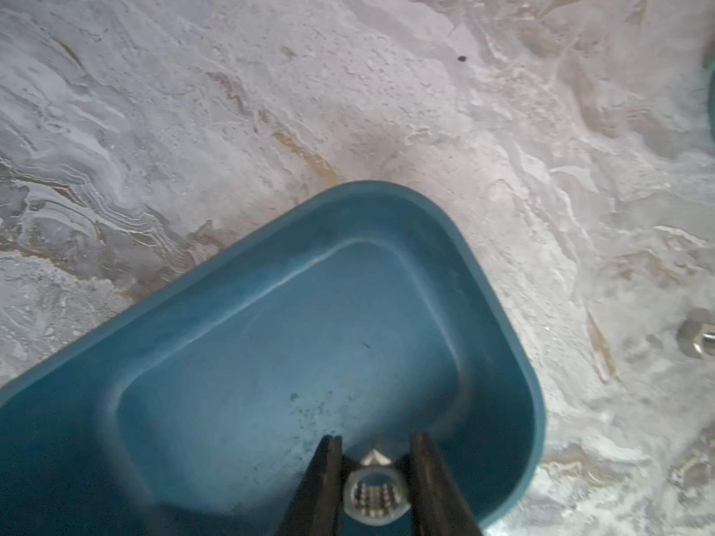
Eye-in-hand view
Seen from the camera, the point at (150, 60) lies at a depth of 7.8 in.
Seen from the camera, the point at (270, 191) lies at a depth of 7.8 in.
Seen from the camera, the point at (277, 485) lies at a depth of 7.6 in.
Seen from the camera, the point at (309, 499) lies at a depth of 2.6 in.
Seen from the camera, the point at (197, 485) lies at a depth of 7.6 in.
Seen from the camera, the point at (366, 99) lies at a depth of 7.8 in.
